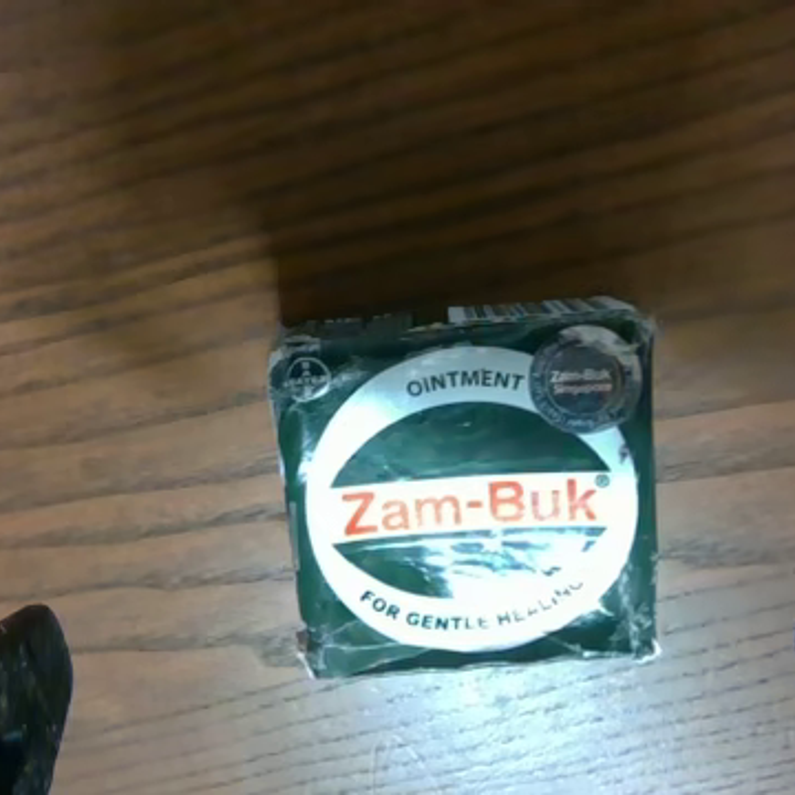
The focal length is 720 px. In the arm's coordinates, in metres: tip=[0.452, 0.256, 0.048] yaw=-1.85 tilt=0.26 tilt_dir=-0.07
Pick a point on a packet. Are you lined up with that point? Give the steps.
Packet: at (462, 422)
Going straight down, the gripper lands at: (424, 567)
Offset right in the image ≈ 0.006 m
Offset up in the image ≈ 0.026 m
Image right, in the arm's axes = (cos(yaw), sin(yaw)) = (cos(-1.85), sin(-1.85)) = (-0.276, -0.961)
Image up, in the arm's axes = (-sin(yaw), cos(yaw)) = (0.961, -0.276)
Move = offset right × image right + offset up × image up = 0.006 × (-0.276, -0.961) + 0.026 × (0.961, -0.276) = (0.023, -0.013) m
Goal = tip + move = (0.452, 0.256) + (0.023, -0.013) = (0.475, 0.243) m
Length of the move = √(0.023² + (-0.013)²) = 0.026 m
Lined up (within 0.02 m)? 0.026 ≥ 0.02, so no
